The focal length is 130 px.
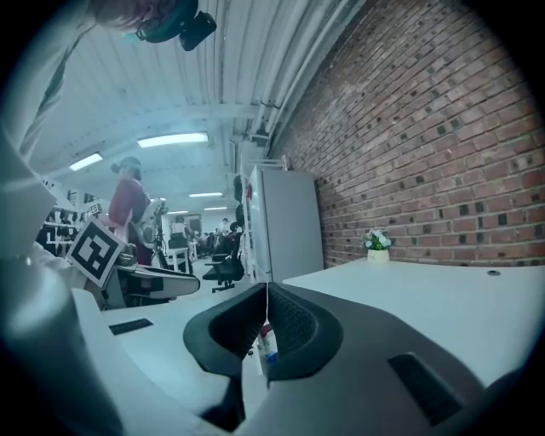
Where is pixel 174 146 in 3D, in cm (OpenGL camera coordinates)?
(-204.0, 148.8, -207.1)

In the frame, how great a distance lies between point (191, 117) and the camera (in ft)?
4.593

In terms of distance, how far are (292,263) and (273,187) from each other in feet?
2.051

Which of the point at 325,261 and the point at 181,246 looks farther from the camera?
the point at 181,246

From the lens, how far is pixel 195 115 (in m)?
1.390

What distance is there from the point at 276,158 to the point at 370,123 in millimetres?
1722

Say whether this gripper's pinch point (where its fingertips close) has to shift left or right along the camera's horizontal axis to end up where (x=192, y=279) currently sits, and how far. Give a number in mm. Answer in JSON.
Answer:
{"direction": "left", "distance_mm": 115}

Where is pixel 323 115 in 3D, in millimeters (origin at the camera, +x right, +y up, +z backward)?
(469, 952, -962)

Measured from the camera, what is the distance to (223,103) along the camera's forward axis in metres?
1.471

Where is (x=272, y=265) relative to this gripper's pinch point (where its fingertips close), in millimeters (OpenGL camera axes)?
(2, -305, -828)

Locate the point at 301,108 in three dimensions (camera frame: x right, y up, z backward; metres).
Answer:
(0.346, 1.336, -1.273)

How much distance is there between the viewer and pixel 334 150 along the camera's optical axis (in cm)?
93.2

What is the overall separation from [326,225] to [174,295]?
1.161m

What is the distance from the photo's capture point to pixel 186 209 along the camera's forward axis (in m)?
3.585

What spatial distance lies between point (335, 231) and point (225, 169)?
3.146 meters

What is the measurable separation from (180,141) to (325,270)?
2.441m

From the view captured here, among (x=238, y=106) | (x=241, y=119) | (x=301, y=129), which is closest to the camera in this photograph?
(x=301, y=129)

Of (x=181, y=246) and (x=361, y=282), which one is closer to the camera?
(x=361, y=282)

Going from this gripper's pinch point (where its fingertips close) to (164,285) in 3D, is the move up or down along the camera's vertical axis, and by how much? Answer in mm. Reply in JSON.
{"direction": "down", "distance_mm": 39}

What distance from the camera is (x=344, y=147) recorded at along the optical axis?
832 mm

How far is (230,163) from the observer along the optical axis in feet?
9.498

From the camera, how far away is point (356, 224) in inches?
31.99

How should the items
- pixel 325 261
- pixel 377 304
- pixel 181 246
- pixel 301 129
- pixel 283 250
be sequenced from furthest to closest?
pixel 181 246, pixel 301 129, pixel 325 261, pixel 283 250, pixel 377 304

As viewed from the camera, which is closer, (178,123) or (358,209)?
(358,209)

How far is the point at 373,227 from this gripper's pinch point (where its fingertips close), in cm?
86.2

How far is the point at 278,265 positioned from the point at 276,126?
2.112 meters

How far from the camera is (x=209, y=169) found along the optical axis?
10.220 feet
